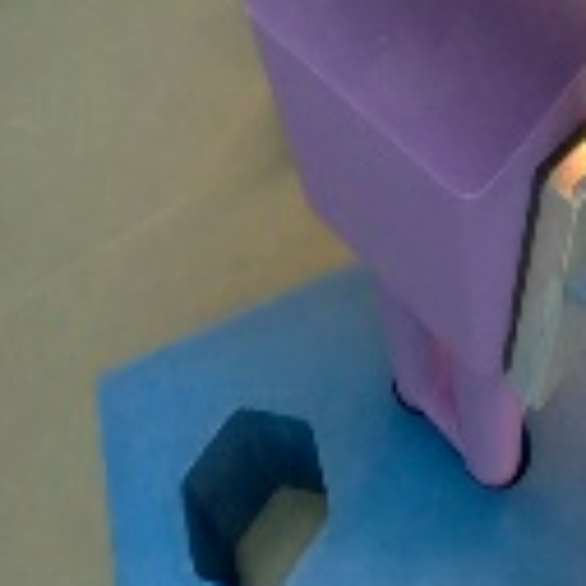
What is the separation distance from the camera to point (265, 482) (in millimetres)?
243

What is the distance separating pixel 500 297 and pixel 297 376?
0.321 feet

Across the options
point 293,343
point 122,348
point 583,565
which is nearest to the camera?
point 583,565

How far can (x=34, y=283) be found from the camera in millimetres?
324

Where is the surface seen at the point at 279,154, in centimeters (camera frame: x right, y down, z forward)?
(-0.5, -4.4, 32.3)

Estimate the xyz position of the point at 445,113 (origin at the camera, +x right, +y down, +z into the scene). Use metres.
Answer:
(0.024, -0.021, 0.116)

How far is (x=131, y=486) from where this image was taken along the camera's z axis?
8.53 inches

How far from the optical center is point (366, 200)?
0.14m

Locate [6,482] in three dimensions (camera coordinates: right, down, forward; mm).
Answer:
(-109, 55, 288)

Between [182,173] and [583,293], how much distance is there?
0.24 metres

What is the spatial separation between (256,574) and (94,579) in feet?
0.21

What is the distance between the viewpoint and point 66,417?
0.29 m

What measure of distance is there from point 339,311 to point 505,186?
0.12 m

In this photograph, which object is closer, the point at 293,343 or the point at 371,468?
the point at 371,468

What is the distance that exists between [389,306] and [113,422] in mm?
94

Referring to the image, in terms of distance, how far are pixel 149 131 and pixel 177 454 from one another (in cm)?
15.9

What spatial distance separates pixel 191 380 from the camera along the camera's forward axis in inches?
8.89

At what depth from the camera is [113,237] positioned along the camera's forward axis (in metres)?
0.33

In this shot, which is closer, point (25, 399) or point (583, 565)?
point (583, 565)

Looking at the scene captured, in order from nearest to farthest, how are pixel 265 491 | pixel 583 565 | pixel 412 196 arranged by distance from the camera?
pixel 412 196 < pixel 583 565 < pixel 265 491

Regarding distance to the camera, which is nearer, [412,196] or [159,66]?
[412,196]

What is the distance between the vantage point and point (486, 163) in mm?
110

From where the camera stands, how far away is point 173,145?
1.110 ft
